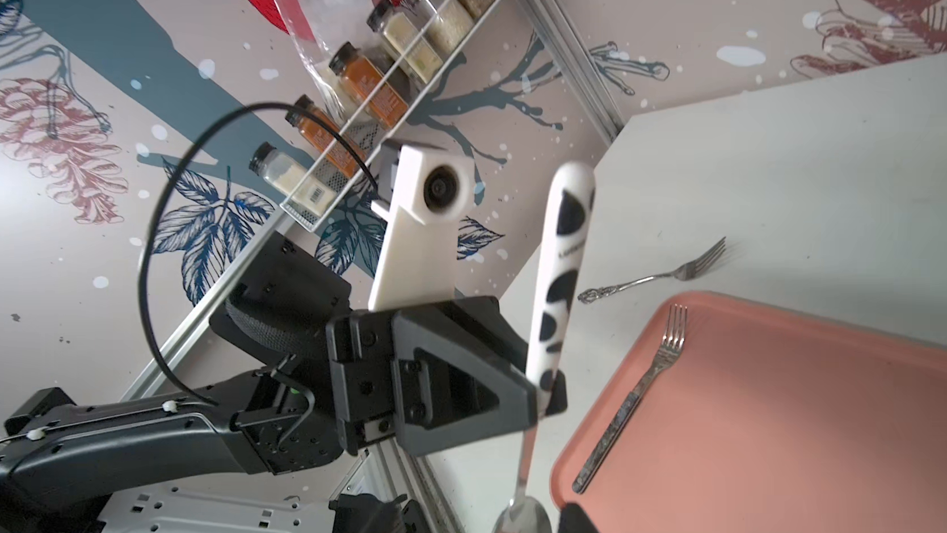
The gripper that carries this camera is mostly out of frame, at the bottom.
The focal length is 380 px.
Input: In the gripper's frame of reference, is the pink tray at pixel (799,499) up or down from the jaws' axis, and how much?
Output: down 158 mm
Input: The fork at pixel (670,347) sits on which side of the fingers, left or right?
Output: right
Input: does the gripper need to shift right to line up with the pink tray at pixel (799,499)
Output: yes
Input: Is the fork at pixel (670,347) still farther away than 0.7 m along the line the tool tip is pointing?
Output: no
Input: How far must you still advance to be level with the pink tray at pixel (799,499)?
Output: 133 mm
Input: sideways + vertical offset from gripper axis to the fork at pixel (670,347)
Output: right 208 mm, down 138 mm
